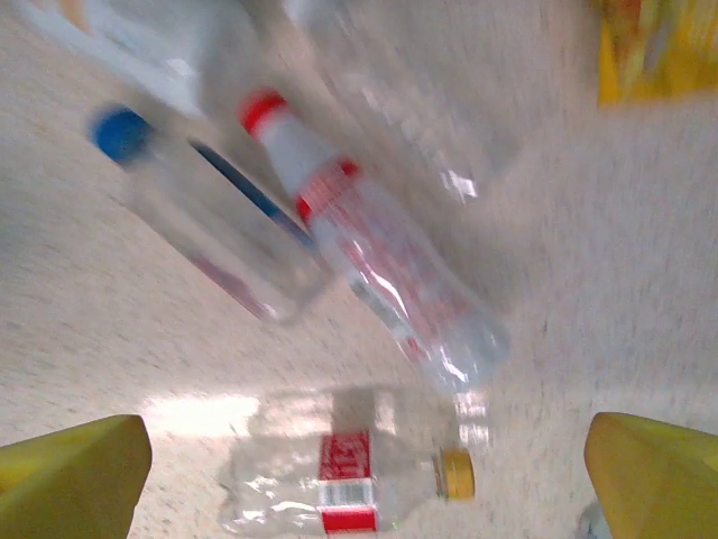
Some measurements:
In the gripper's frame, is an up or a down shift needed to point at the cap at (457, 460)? down
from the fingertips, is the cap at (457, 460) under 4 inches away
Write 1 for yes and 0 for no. 0
